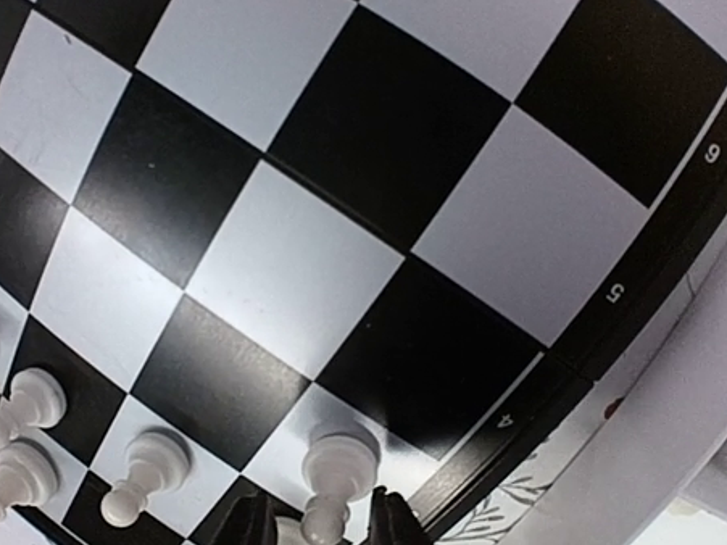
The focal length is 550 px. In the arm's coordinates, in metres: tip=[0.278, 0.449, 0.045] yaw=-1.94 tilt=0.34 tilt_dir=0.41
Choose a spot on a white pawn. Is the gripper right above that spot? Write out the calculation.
White pawn: pixel (158, 463)
Spot straight below the gripper: (318, 517)
Gap right in the image ≈ -0.040 m
Gap up in the image ≈ -0.003 m
Image right, in the arm's axes = (cos(yaw), sin(yaw)) = (cos(-1.94), sin(-1.94)) = (-0.361, -0.933)
Image up, in the arm's axes = (-sin(yaw), cos(yaw)) = (0.933, -0.361)
Move = gap right · image right + gap up · image up = -0.040 · (-0.361, -0.933) + (-0.003) · (0.933, -0.361) = (0.012, 0.038) m
Target = tip + move = (0.278, 0.449) + (0.012, 0.038) = (0.290, 0.487) m
Length of the move = √(0.012² + 0.038²) = 0.040 m
Lined up (within 0.02 m)? 0.040 ≥ 0.02, so no
